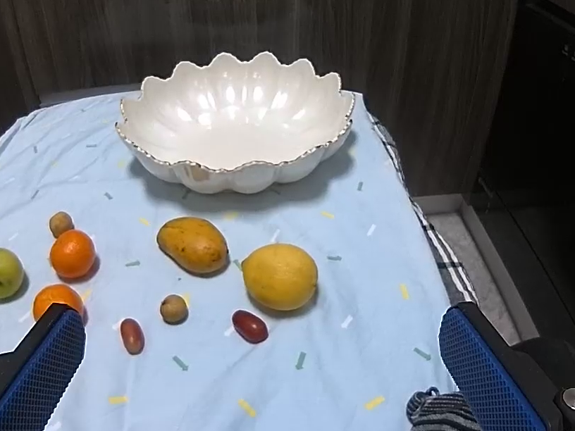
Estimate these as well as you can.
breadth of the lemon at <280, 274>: 5.8 centimetres
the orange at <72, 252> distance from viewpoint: 37.1 centimetres
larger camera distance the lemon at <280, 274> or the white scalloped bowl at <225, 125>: the white scalloped bowl
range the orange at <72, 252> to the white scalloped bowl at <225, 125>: 29.1 centimetres
